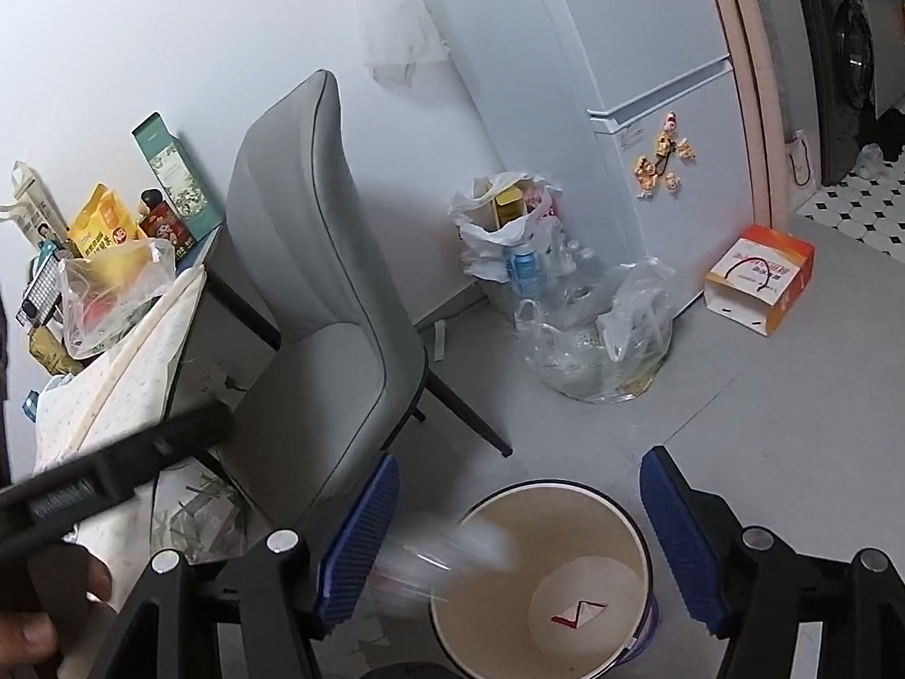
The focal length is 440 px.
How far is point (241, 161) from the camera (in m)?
0.711
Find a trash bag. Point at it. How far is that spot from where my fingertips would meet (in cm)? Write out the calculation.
Where the fingertips would meet: pixel (521, 460), depth ≈ 12.9 cm
Trash bag: pixel (602, 348), depth ≈ 88.8 cm
Forward = object depth - fingertip depth = 88.8 - 12.9 = 75.9 cm
Right of the fingertips ≈ 17.3 cm
Down from the fingertips ≈ -2.0 cm
Distance = √(forward² + right² + down²) = √(75.9² + 17.3² + (-2.0)²) = 77.9 cm
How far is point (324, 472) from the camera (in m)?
0.579
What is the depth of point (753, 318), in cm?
94.8
